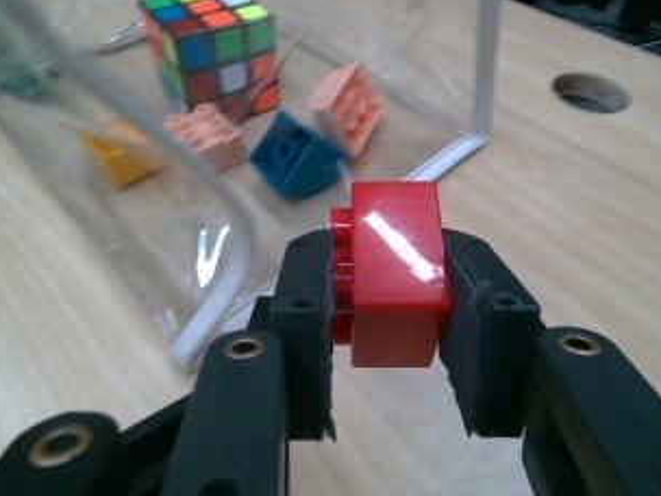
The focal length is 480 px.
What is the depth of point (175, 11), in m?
0.246
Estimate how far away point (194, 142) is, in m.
0.237
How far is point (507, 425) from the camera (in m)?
0.077
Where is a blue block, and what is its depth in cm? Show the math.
Position in the image: (296, 159)
Edges: (264, 140), (329, 184)
Size in pixels = sqrt((329 - 264)**2 + (184 - 140)**2) = 78 px
True size ~ 3.9 cm
Distance = focal length * true size / size in pixels = 480 * 3.9 / 78 = 24.0 cm
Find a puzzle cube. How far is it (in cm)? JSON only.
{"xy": [209, 27], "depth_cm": 23.5}
